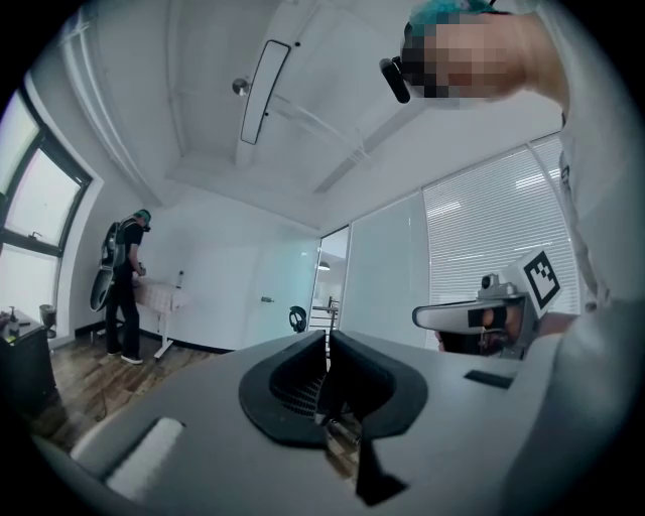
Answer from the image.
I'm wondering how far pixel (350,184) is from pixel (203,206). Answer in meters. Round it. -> 2.5 m
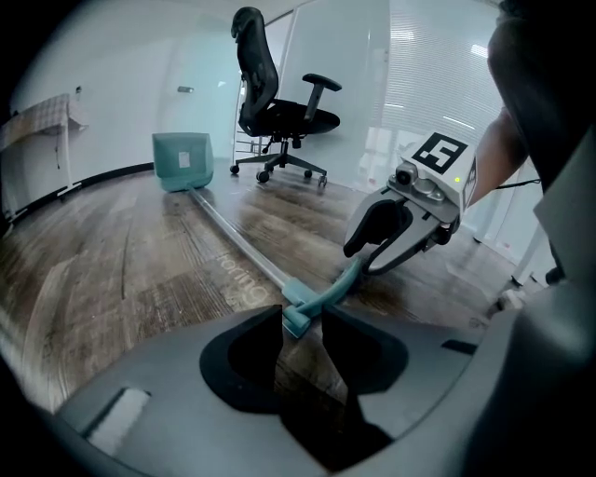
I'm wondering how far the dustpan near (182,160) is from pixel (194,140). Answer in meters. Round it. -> 0.1 m
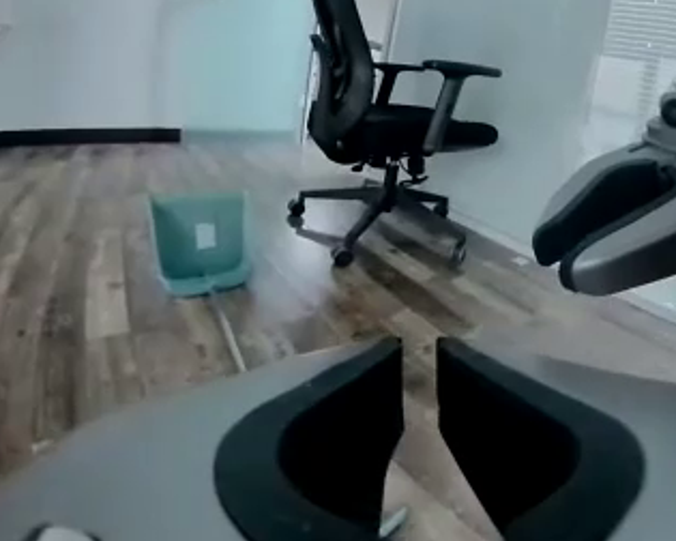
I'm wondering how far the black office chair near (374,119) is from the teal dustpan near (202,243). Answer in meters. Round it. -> 0.6 m
